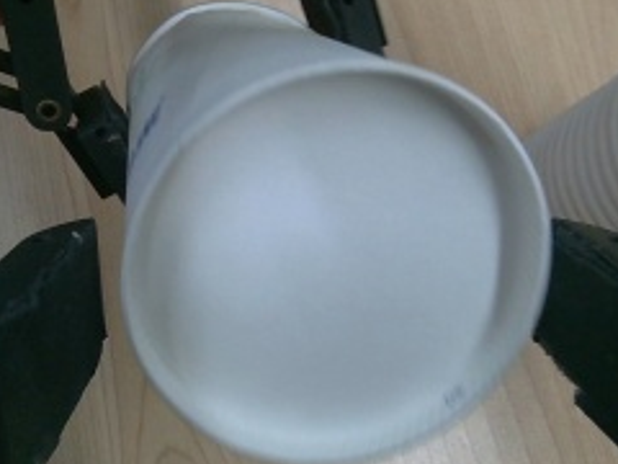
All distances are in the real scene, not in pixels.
Prompt: what is distance between the spot at (359, 174) and the spot at (191, 367)
Response: They're about 35 millimeters apart.

Prompt: How much distance separates the camera from the spot at (405, 416)?
Response: It's 86 millimeters away.

Prompt: what depth is the spot at (191, 367) at
Response: Its depth is about 78 millimeters.

Prompt: what is distance of the spot at (70, 135) to the camera
Response: It's roughly 120 millimeters from the lens.

Prompt: Of the two, the spot at (359, 174) and the spot at (63, 457), which is closest to the camera?
Response: The spot at (359, 174) is in front.

